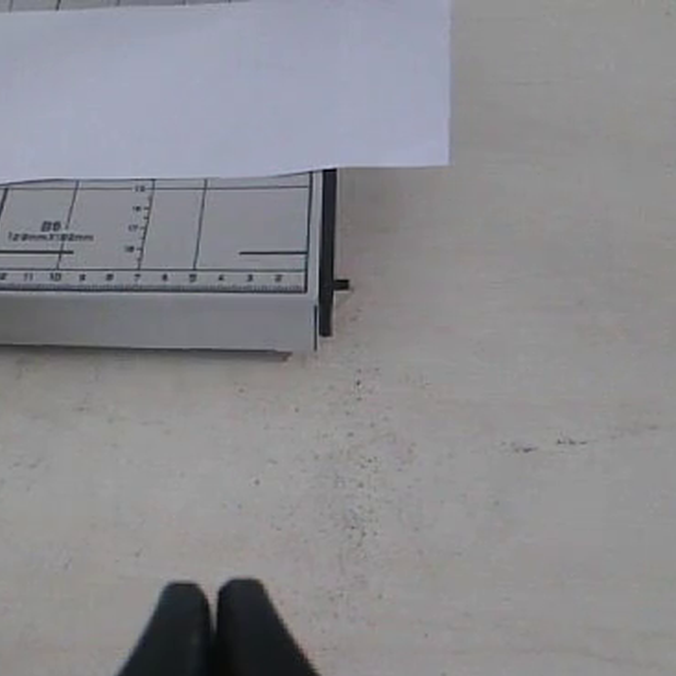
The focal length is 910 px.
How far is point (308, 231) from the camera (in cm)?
32.4
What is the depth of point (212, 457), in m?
0.324
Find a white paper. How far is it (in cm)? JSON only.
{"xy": [262, 87], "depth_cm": 36.7}
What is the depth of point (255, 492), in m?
0.314
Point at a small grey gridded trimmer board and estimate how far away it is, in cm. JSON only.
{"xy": [216, 262], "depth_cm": 32.2}
